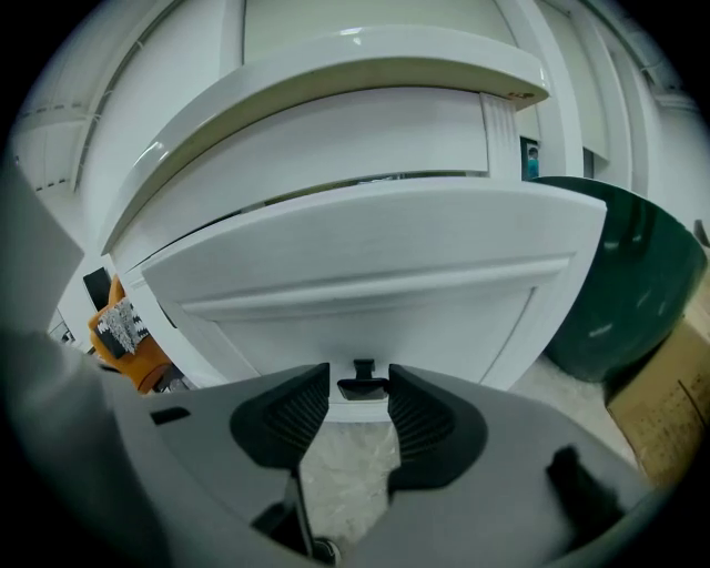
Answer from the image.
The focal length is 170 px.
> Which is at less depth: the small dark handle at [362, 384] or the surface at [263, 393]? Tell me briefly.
The closer one is the surface at [263, 393].
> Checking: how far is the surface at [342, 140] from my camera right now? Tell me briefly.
I'd estimate 13.5 cm.
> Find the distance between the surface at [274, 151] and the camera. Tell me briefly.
Maybe 14.0 cm.
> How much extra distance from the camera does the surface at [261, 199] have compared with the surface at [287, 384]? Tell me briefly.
That's about 9.5 cm.
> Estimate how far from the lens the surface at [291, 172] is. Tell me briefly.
15.2 cm or so.
